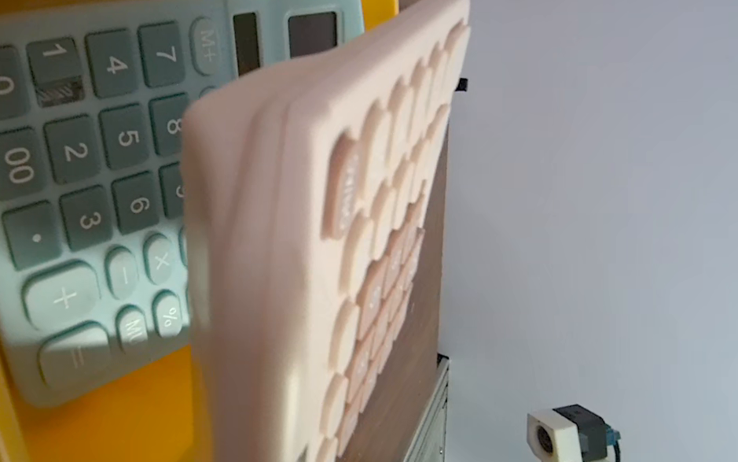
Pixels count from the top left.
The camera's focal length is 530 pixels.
### How far from the teal calculator near (76, 142) is the spot at (135, 205)? Tell me briefly.
Somewhere around 2.8 cm.

